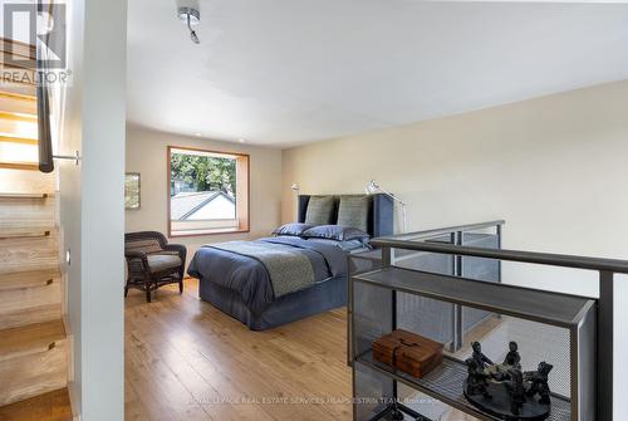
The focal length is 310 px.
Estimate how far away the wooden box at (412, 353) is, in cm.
125.3
